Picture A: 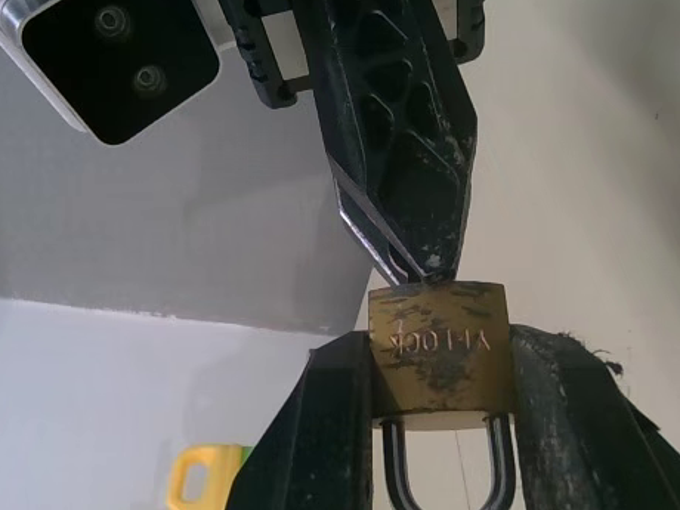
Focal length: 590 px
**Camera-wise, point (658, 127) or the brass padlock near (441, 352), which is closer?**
the brass padlock near (441, 352)

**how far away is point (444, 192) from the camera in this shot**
0.102 metres

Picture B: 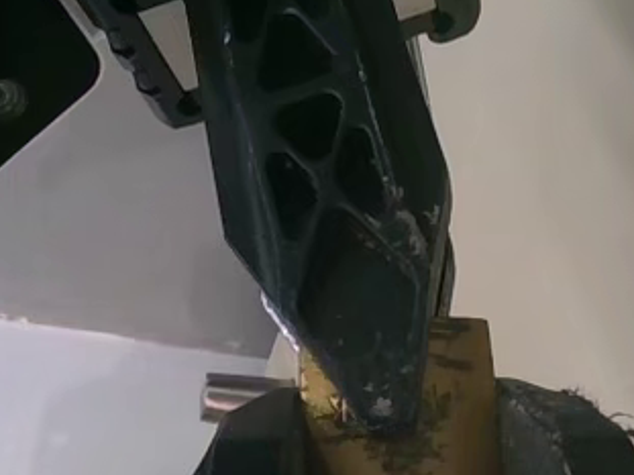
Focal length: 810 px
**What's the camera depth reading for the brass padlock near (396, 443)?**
0.088 metres

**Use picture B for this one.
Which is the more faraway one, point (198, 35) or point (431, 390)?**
point (198, 35)

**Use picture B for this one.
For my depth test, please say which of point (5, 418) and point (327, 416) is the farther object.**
point (5, 418)

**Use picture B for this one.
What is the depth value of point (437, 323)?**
0.096 metres

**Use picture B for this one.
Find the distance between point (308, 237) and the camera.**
0.096 metres

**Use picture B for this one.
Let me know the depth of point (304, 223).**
0.097 metres

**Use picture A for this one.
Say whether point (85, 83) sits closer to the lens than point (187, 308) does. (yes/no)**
yes

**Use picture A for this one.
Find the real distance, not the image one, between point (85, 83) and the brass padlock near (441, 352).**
0.108 metres

